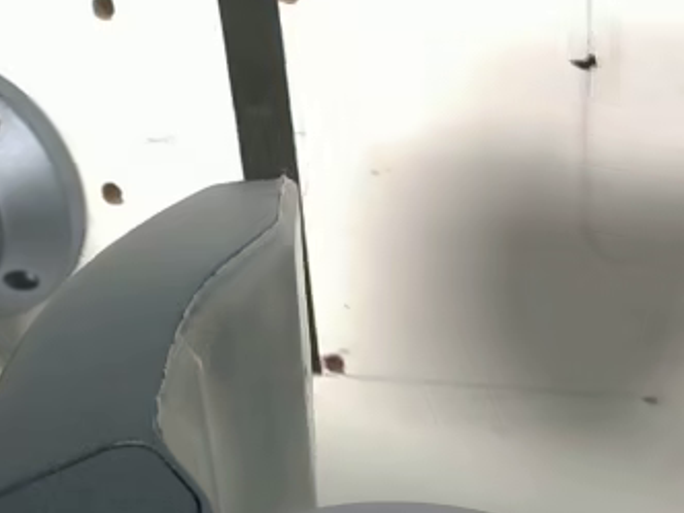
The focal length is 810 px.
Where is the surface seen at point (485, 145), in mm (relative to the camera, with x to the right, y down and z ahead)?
(44, -35, 255)

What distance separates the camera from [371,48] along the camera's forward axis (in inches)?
9.81

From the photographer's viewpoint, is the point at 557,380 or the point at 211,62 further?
the point at 557,380

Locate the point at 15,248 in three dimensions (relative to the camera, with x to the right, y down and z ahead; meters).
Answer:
(-0.119, -0.003, 0.286)

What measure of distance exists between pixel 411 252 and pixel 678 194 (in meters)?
0.084

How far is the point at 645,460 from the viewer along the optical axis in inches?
11.49

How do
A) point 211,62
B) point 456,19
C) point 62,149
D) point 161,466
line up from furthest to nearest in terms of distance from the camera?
point 62,149
point 211,62
point 456,19
point 161,466

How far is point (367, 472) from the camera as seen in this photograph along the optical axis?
0.322 meters

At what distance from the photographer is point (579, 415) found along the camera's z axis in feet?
0.950

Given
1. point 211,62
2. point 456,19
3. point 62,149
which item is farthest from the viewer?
point 62,149

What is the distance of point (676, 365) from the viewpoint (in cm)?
27.4

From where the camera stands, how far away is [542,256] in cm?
26.7

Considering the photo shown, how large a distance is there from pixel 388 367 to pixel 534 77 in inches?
4.58

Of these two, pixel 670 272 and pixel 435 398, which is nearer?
pixel 670 272

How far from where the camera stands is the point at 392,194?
0.268 m

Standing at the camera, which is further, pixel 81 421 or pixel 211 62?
pixel 211 62

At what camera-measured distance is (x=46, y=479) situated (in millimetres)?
70

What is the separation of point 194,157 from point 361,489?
15.0 cm

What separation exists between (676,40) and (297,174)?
0.121m

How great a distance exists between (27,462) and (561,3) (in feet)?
0.676

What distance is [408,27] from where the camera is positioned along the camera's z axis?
24.4 centimetres

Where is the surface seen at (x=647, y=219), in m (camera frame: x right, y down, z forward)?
(0.094, -0.011, 0.254)

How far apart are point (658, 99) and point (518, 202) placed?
0.165 ft
